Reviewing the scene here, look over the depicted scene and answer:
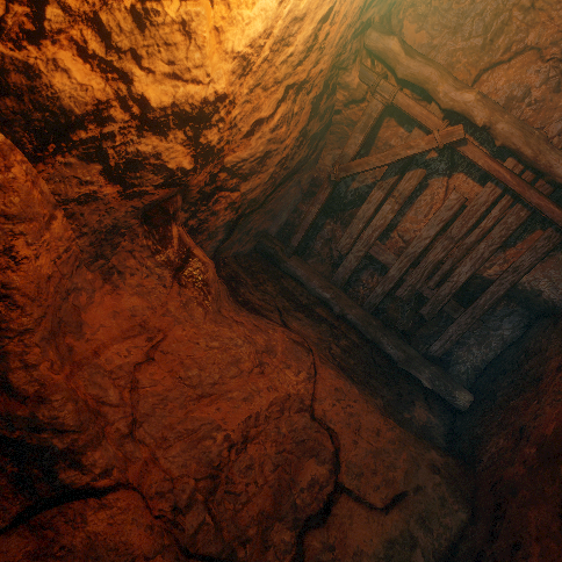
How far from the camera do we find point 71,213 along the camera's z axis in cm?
325

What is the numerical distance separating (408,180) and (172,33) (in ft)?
12.6

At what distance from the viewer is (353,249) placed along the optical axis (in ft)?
20.4

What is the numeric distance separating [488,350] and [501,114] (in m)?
3.79

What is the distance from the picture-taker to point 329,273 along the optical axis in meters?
6.96

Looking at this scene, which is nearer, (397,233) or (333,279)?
(397,233)

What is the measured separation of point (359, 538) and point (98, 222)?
389cm

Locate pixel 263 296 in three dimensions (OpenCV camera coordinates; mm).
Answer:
(-264, 274, 6060)

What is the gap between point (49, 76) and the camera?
98.5 inches

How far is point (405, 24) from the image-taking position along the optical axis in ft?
17.4

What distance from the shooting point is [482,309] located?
5.46 m

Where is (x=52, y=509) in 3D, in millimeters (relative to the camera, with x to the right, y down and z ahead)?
(-1455, 1476, 2433)

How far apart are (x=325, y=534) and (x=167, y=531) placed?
155 centimetres

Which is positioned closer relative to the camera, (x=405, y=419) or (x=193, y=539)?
(x=193, y=539)

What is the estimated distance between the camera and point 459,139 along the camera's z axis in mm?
4790

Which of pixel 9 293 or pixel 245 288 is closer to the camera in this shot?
pixel 9 293

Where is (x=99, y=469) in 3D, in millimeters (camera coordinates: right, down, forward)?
(-1241, 1310, 2601)

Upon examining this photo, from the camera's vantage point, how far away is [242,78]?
3614 mm

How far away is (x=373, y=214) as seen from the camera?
234 inches

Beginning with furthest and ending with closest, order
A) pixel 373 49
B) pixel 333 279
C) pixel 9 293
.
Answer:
pixel 333 279, pixel 373 49, pixel 9 293

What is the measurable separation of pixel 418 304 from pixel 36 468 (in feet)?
18.5

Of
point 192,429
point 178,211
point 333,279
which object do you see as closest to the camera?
point 192,429

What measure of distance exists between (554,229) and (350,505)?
441cm
